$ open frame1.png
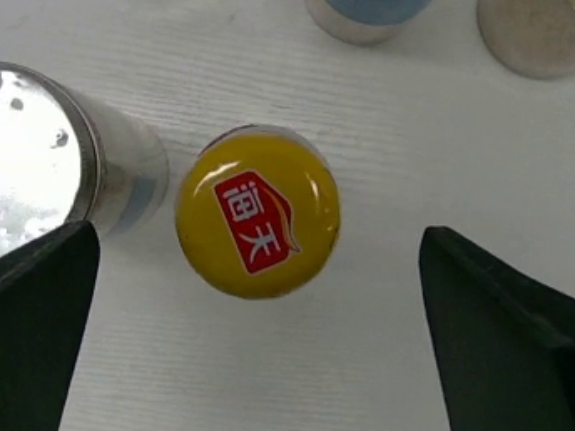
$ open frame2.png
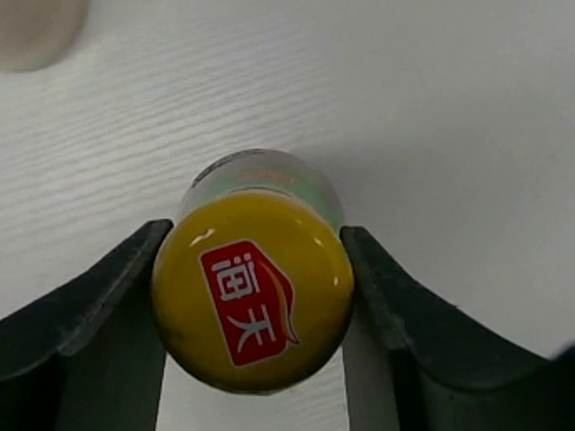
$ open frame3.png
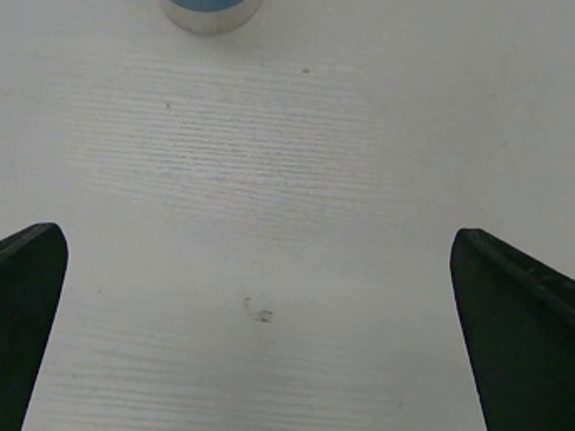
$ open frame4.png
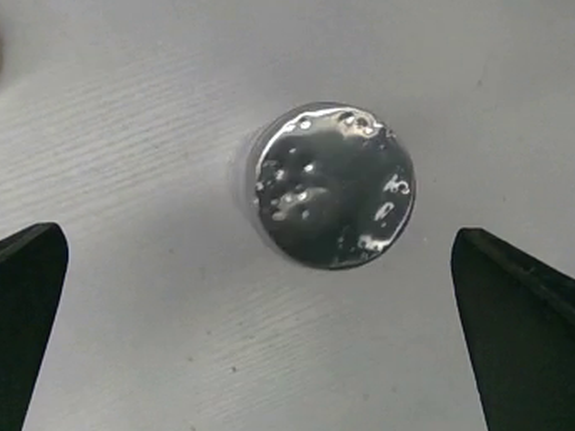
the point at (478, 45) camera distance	0.372 m
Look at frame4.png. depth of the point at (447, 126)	0.373 m
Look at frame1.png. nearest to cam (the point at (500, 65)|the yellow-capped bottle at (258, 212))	The yellow-capped bottle at (258, 212)
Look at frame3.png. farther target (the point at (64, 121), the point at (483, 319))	The point at (64, 121)
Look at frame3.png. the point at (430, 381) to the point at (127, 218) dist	0.176 m
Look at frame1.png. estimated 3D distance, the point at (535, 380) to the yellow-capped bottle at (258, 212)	0.057 m
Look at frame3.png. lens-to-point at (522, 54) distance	0.349 m
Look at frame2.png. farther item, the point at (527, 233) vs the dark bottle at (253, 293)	The point at (527, 233)
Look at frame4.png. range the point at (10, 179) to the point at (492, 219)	0.269 m
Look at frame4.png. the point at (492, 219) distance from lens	0.381 m
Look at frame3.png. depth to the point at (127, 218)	0.335 m
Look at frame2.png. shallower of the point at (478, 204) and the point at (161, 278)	The point at (161, 278)
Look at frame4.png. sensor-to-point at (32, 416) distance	0.354 m
